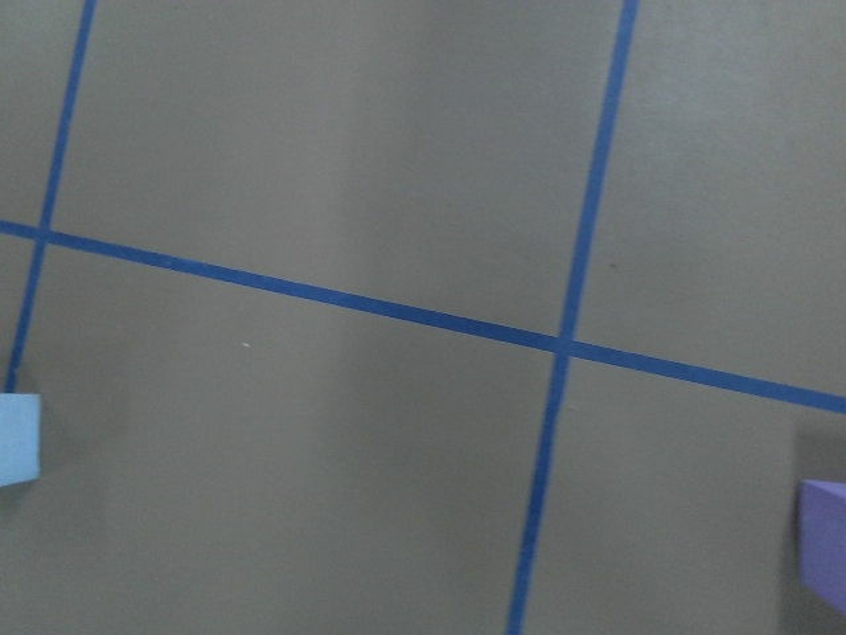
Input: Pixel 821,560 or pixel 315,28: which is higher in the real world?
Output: Pixel 821,560.
